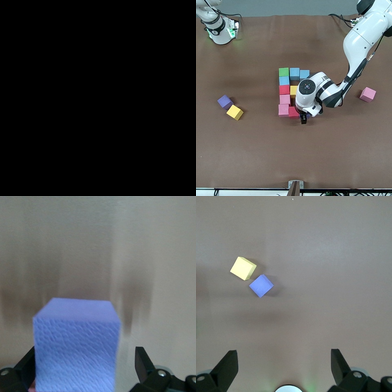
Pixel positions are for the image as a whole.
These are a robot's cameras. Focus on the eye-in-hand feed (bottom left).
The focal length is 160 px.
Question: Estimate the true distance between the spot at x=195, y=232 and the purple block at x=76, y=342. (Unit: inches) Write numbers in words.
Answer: Six inches.

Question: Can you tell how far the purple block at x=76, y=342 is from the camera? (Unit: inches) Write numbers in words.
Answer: Four inches.

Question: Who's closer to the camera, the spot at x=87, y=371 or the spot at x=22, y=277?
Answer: The spot at x=87, y=371.

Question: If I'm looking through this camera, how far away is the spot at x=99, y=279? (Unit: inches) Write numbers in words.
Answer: Six inches.

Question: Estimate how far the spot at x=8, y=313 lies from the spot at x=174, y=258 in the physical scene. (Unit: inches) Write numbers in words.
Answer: Seven inches.

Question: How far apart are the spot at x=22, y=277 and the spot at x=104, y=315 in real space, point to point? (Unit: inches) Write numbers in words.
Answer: Four inches.

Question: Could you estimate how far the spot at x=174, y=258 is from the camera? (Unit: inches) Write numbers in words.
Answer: Six inches.

